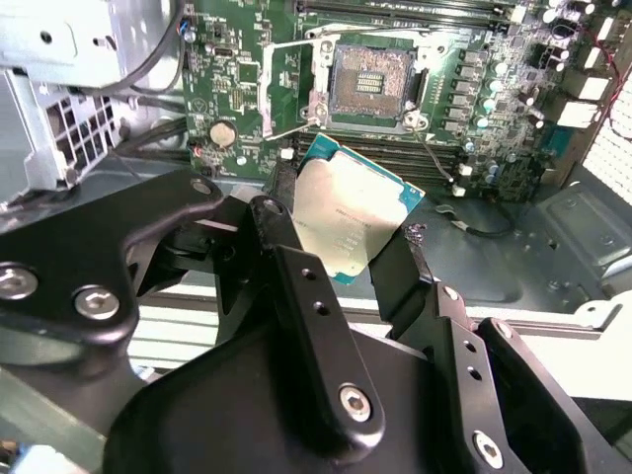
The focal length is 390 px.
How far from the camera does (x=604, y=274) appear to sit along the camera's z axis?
0.748ft

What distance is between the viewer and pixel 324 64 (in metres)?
0.283

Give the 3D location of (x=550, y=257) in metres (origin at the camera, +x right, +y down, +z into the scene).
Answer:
(0.166, 0.016, 0.273)

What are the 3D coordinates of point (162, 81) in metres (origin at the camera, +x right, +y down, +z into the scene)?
(-0.123, -0.124, 0.314)

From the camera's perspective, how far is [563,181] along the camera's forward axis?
12.03 inches

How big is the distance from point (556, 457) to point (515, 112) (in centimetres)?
28.7

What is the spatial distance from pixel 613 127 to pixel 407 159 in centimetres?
14.3

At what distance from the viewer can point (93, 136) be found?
29.5cm

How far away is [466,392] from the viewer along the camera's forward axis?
0.251 feet

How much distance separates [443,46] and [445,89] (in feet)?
0.101

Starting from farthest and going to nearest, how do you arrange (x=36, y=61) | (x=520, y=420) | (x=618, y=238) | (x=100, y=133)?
1. (x=100, y=133)
2. (x=618, y=238)
3. (x=36, y=61)
4. (x=520, y=420)

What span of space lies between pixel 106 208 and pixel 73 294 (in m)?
0.025

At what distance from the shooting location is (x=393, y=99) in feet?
0.987

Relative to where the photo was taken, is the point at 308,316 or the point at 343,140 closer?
the point at 308,316

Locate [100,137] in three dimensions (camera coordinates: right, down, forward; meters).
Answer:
(-0.169, -0.076, 0.305)

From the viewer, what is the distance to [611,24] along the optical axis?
0.256m

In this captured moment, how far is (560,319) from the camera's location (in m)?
0.228

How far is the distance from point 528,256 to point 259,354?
0.275m

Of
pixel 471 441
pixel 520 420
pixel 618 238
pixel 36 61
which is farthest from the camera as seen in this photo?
pixel 618 238

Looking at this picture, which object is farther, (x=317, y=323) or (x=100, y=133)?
(x=100, y=133)

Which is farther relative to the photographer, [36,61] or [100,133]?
[100,133]

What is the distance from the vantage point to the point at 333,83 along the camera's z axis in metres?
0.294
